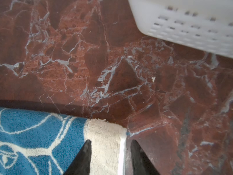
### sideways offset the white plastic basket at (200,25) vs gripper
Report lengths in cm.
Right 6.3 cm.

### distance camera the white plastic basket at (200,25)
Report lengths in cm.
Roughly 6.7 cm.

